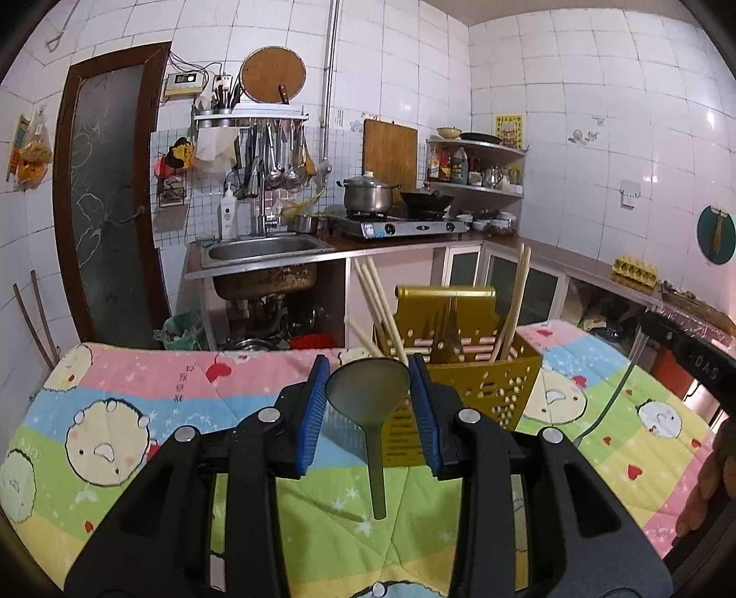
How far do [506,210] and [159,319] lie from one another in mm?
2422

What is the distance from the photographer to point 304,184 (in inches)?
56.28

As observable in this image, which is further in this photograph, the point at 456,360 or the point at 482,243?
the point at 482,243

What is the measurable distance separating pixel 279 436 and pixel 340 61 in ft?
6.123

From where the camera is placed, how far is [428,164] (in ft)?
6.151

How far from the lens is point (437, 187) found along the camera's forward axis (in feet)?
6.426

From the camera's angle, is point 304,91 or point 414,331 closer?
point 414,331

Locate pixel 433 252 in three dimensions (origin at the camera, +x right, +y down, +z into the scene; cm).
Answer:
(33.5, -20.5, 141.8)

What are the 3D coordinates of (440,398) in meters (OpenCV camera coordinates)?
(0.024, 0.035, 0.086)

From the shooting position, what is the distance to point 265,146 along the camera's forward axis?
119.5 cm

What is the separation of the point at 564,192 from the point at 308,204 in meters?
1.676

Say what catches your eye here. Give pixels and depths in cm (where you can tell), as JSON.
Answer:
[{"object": "grey-green spoon", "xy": [368, 391], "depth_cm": 11.4}, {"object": "yellow perforated utensil caddy", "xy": [479, 387], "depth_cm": 21.7}, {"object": "pot", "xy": [368, 193], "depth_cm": 127.2}, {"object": "sink", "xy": [262, 249]}]

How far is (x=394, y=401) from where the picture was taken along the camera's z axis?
0.111 metres

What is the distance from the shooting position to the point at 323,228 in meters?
1.478

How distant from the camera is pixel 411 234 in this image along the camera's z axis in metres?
1.393

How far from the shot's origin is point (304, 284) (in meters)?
1.127

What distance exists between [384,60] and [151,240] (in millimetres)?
1769

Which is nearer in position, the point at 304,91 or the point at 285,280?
the point at 285,280
